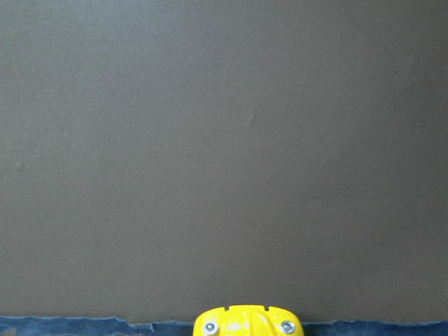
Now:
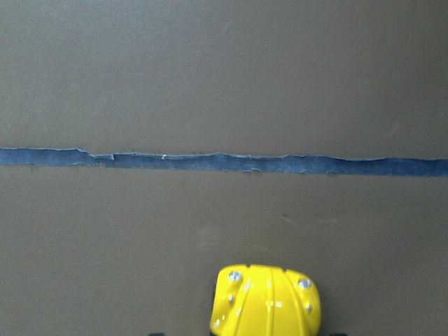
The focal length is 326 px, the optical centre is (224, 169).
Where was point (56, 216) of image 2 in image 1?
out of view
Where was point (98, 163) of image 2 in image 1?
[137, 333]
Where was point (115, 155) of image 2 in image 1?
[154, 324]
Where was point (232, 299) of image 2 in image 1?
out of view
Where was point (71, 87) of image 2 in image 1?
[108, 249]
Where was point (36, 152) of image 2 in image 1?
[73, 322]
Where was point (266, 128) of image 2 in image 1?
[311, 291]
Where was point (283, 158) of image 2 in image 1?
[330, 325]
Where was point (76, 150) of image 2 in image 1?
[114, 319]
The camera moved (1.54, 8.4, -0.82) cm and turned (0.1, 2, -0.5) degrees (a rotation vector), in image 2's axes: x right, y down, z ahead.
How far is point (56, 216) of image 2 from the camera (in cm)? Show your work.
Same point in image 1: out of view, so can't triangulate
Depth: about 16.2 cm
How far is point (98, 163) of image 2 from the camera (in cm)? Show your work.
Same point in image 1: (137, 333)
Lens distortion: small
Corrected for the turn = (137, 333) rotated by (-0.1, -2, 0.5) degrees = (123, 335)
Parallax in y = 335 - 163 = 172 px
Pixels from centre = 335 - 169 = 166 px
Depth = (focal length * move down - pixels from centre * move ahead) / parallax = (326 * 8.4 - 166 * (-0.82)) / 172 = (2738.4 - (-136.12)) / 172 = 2874.52 / 172 = 16.7 cm
